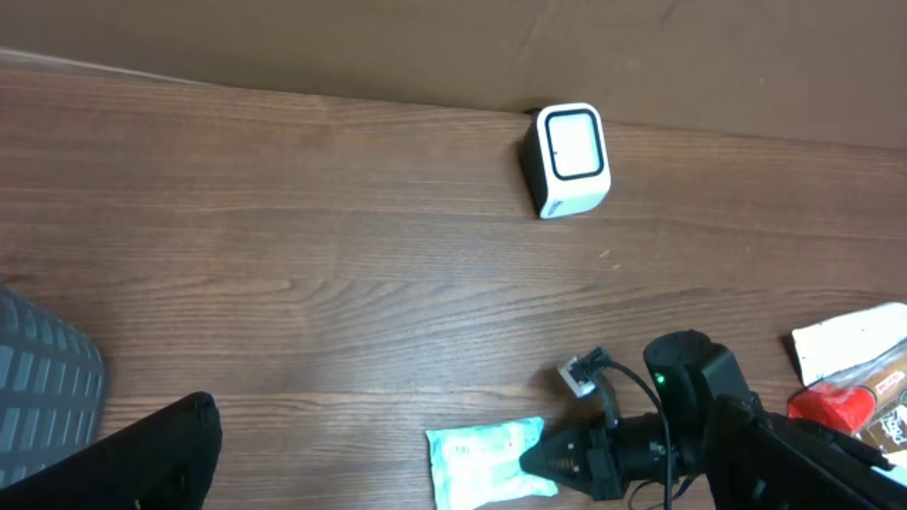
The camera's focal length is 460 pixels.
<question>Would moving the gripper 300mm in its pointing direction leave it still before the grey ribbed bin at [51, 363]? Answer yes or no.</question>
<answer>no</answer>
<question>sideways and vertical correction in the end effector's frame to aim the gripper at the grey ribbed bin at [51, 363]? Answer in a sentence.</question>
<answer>In the tool frame, pointing the fingers straight at the grey ribbed bin at [51, 363] calls for a shift of 303mm left and 150mm down.</answer>
